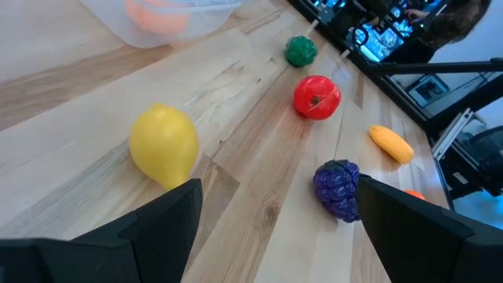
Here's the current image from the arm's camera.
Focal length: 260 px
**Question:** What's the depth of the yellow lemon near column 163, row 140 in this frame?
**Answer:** It's about 6.0 inches away.

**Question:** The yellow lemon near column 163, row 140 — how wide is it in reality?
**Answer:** That'd be about 1.8 inches.

